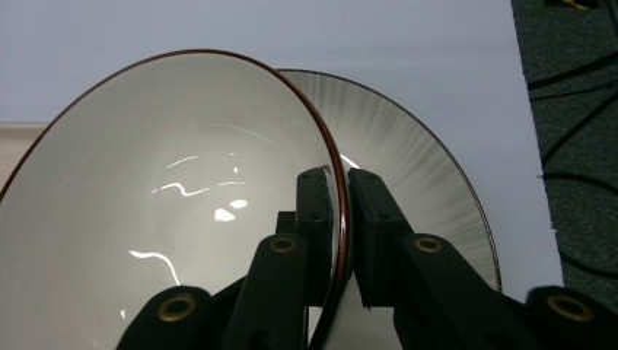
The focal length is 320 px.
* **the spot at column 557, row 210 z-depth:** 74.4 centimeters
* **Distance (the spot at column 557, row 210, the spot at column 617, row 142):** 23.6 centimeters
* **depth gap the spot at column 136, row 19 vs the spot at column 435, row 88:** 5.9 centimeters
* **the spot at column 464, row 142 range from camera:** 15.6 centimeters
